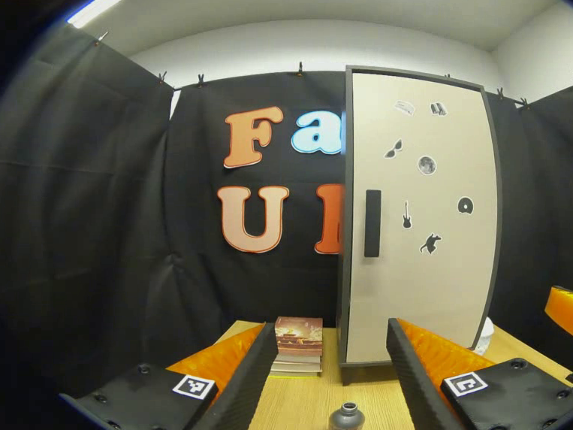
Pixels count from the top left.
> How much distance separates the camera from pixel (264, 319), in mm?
About 1018mm
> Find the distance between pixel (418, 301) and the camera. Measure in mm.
About 449mm
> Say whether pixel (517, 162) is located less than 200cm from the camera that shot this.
Yes
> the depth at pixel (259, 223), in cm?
About 102.5cm
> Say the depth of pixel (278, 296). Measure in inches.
About 39.4in
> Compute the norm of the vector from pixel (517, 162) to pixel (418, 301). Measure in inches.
About 45.7in
